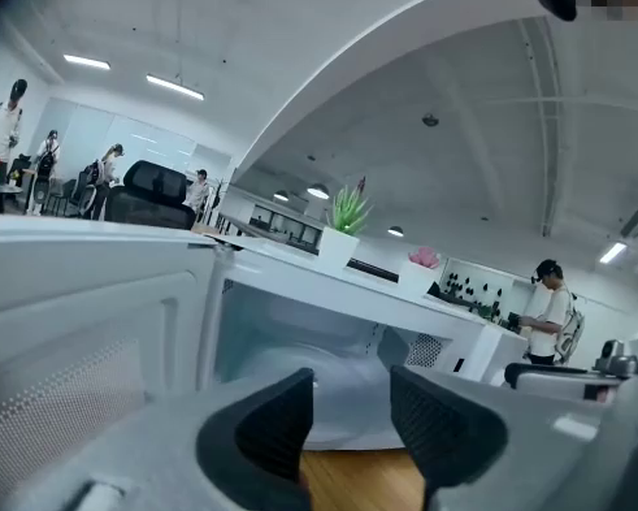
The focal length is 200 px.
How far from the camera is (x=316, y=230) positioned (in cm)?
712.7

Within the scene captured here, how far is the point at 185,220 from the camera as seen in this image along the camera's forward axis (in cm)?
101.7

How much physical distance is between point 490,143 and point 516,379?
127.66 inches

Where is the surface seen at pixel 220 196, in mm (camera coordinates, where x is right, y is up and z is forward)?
(-2209, 1308, 4235)

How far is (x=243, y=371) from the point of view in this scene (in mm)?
284

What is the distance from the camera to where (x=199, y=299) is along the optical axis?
154mm

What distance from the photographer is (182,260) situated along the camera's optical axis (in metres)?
0.122

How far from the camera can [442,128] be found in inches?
83.76

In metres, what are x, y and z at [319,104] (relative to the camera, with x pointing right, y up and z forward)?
(-0.043, 1.276, 1.477)

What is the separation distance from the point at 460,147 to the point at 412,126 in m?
0.793

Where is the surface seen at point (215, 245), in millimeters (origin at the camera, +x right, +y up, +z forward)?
(-86, 9, 158)

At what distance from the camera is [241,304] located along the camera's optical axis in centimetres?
37.0

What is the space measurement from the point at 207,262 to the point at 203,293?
28mm

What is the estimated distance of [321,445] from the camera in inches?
7.79

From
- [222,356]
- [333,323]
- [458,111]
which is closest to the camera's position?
[222,356]

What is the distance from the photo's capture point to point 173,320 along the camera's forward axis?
0.418 ft

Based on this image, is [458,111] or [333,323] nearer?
[333,323]

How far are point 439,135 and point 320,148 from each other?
7.825 feet

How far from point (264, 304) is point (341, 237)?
0.270 m

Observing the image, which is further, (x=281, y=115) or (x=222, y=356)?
(x=281, y=115)

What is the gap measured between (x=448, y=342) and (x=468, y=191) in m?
4.285

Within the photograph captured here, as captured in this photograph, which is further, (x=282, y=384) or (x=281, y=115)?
(x=281, y=115)

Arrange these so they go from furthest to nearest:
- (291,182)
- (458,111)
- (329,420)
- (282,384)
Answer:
(291,182), (458,111), (329,420), (282,384)
